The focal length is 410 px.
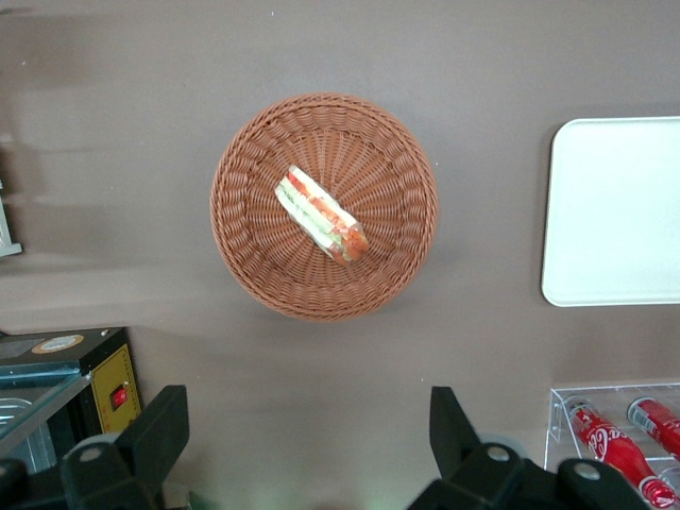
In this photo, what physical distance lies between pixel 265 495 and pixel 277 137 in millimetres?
575

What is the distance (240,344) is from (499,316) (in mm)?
395

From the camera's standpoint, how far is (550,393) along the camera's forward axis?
25.44 inches

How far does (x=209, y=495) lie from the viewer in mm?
684

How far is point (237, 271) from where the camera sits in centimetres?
54.9

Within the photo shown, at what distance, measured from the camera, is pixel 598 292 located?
0.61m

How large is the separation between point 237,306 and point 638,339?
61.2 centimetres

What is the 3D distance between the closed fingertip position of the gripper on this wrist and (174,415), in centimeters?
5.1

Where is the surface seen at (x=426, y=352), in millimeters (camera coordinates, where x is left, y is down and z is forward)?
(-128, 141, 632)

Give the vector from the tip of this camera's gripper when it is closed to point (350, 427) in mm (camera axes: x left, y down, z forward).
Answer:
(-24, 215, 495)

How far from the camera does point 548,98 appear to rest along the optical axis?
21.86 inches

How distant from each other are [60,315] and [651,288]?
88.6 centimetres

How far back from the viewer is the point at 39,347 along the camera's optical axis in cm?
55.7

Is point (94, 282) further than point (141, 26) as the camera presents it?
Yes

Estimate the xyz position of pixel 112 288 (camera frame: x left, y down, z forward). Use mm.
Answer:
(343, 42, 609)

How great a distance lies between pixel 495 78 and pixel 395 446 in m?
0.57

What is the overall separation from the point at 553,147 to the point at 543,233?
0.395ft

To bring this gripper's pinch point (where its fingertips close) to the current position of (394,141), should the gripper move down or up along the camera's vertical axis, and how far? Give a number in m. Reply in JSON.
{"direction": "up", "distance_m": 0.206}

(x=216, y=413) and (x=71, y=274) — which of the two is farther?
(x=216, y=413)

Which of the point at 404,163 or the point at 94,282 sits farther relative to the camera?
the point at 94,282

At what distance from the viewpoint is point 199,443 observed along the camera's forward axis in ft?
2.18

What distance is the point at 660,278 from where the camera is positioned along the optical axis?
0.61 metres

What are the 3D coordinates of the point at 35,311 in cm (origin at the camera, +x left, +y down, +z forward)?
(46.2, 7.7, 61.5)

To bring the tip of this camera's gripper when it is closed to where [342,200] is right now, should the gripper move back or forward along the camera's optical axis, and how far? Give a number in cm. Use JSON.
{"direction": "forward", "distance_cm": 41.1}

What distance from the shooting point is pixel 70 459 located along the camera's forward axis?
102mm
